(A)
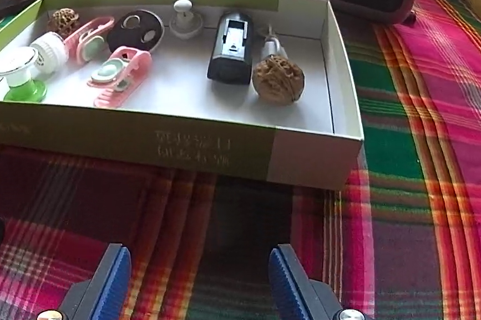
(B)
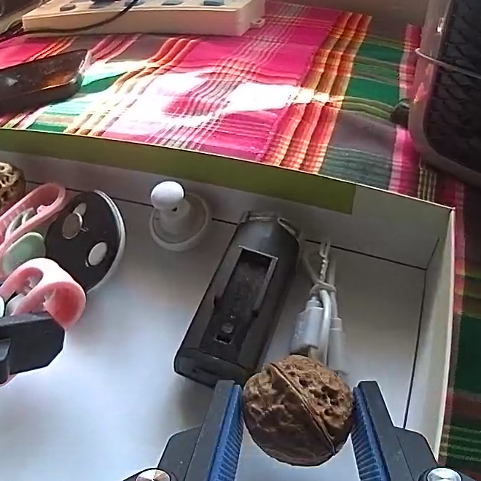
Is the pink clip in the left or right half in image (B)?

Left.

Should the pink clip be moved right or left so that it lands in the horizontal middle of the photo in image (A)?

Right.

